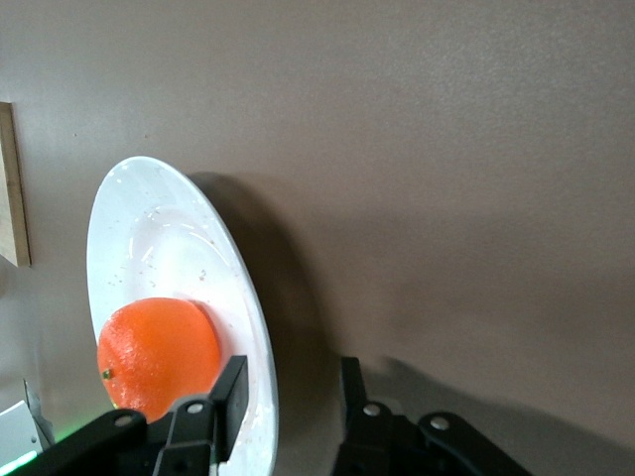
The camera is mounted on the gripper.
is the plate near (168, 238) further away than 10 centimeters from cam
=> yes
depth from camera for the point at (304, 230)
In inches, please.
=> Around 7.5 inches.
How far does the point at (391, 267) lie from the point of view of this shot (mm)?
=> I'd estimate 162 millimeters.
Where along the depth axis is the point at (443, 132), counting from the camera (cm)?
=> The point at (443, 132) sits about 14.0 centimeters away.
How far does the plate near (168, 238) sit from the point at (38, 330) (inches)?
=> The distance is about 19.3 inches.
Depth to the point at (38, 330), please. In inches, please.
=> Estimated at 23.1 inches.
